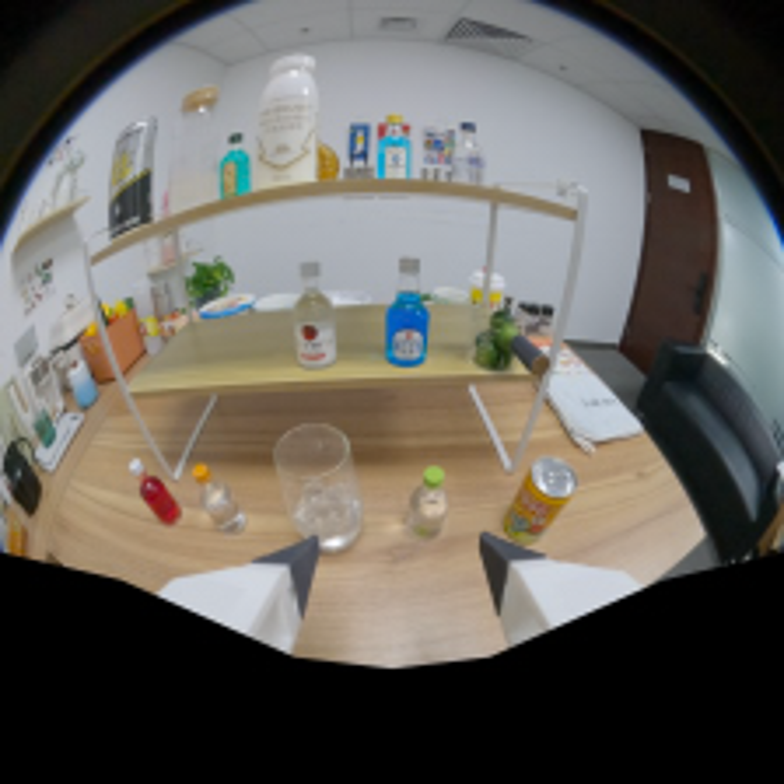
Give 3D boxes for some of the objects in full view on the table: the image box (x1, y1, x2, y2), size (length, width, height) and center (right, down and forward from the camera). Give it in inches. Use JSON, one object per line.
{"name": "yellow beverage can", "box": [504, 458, 578, 546], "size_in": [2.0, 1.8, 3.8], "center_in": [5.9, 4.8, 11.0]}
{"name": "small bottle with orange cap", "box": [192, 462, 245, 532], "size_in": [1.5, 1.0, 3.9], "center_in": [-7.3, 4.7, 10.8]}
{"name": "small bottle with green cap", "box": [406, 466, 448, 539], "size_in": [1.4, 0.7, 4.1], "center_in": [1.3, 4.6, 11.0]}
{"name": "clear glass cup", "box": [273, 424, 364, 553], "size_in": [2.7, 2.5, 5.3], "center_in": [-2.5, 4.1, 10.6]}

